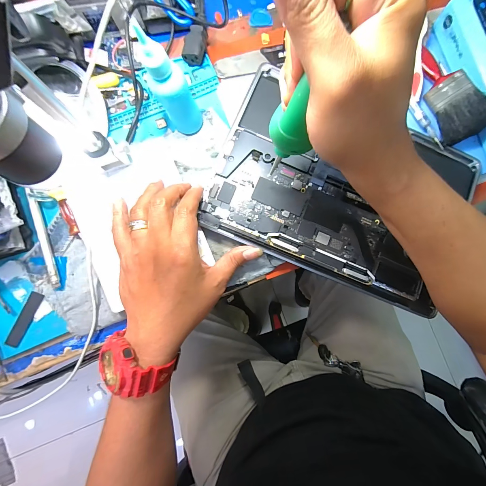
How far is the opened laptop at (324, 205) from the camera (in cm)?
29.3
